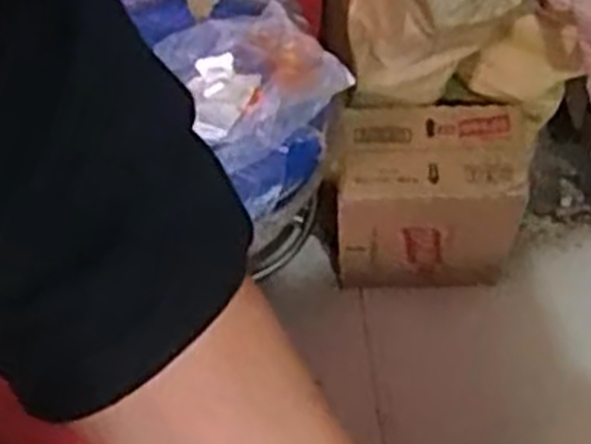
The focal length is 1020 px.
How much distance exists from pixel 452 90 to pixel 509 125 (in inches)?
3.67

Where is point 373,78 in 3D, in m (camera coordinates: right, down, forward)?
(0.094, -0.173, 1.222)

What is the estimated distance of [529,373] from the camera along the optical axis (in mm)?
1474

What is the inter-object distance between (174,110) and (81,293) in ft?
0.24

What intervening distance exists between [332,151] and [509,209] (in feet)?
0.75

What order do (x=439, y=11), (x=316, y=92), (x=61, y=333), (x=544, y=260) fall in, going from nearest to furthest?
(x=61, y=333) → (x=439, y=11) → (x=316, y=92) → (x=544, y=260)

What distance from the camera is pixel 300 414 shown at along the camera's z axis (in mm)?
420

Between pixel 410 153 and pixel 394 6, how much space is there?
0.20 metres

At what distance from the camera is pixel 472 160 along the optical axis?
1.23 m

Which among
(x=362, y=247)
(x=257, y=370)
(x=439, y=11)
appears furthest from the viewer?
(x=362, y=247)

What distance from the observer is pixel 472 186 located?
1.21 m

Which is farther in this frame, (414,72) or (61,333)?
(414,72)

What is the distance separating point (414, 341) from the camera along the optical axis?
1.51 metres

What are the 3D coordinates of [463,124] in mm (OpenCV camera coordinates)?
(211, -123, 1269)

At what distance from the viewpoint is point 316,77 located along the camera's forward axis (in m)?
1.16

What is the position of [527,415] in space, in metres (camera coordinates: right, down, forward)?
(0.330, 0.276, 1.452)

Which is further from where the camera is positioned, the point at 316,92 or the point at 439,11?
the point at 316,92

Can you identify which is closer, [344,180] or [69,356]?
[69,356]

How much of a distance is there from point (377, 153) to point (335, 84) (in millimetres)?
120

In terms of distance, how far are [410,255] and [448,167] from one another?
0.21 m

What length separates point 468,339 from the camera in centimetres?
150.2

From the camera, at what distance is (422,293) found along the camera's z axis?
153.1cm

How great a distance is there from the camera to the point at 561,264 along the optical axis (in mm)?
1515
